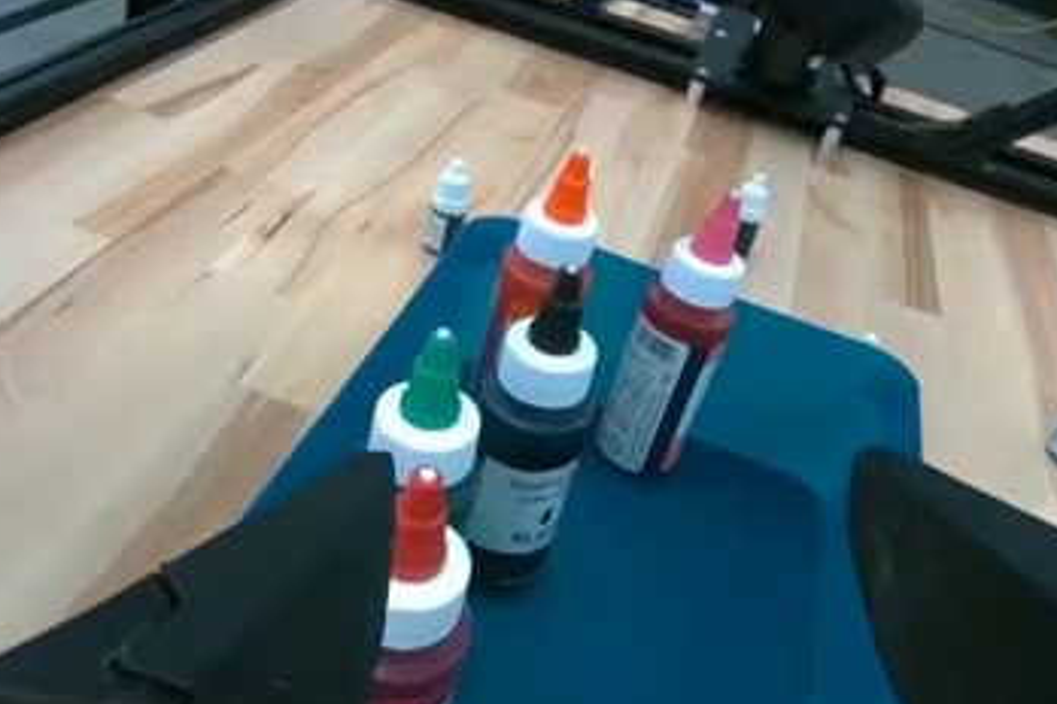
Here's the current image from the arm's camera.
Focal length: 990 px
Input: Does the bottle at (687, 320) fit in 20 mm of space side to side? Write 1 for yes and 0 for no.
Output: 0
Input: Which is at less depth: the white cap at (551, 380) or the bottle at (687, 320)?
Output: The white cap.
